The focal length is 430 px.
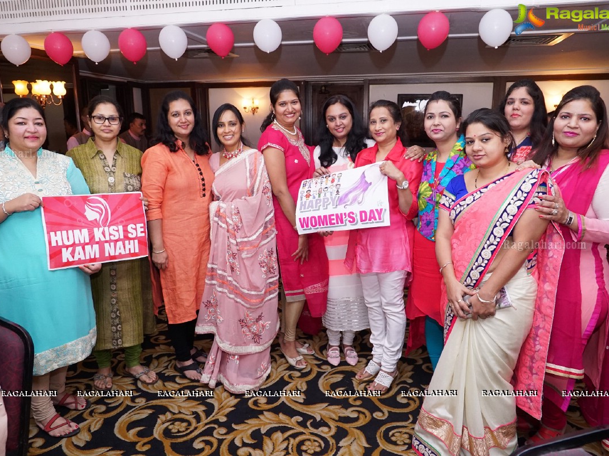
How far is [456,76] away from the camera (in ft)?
24.5

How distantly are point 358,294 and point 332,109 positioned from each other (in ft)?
3.55

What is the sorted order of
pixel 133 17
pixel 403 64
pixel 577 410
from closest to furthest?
pixel 577 410, pixel 133 17, pixel 403 64

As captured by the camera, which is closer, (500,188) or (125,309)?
(500,188)

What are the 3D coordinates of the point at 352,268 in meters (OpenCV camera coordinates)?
(0.28, 0.23, 2.43)

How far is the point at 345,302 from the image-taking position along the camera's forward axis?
8.36 ft

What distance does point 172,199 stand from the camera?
2.21m

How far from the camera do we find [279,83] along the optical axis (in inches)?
91.7

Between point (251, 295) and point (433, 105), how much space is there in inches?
51.7

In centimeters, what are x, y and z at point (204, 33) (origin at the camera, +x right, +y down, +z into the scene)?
(-99, -192, 421)

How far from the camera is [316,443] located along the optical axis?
6.19ft

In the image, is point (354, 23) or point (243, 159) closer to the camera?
point (243, 159)

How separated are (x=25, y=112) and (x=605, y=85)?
8.04m

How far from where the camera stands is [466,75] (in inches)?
292

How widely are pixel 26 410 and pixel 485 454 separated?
166 cm

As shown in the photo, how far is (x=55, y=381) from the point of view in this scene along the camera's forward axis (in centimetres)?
211

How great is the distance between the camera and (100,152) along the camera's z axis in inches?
85.9

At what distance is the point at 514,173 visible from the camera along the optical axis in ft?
5.21

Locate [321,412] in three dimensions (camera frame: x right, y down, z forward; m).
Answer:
(0.09, 0.91, 2.10)

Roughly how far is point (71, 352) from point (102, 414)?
16.0 inches

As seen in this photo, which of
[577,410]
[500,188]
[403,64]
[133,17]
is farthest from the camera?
[403,64]

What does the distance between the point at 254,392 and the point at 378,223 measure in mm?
1119

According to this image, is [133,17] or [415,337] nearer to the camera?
[415,337]
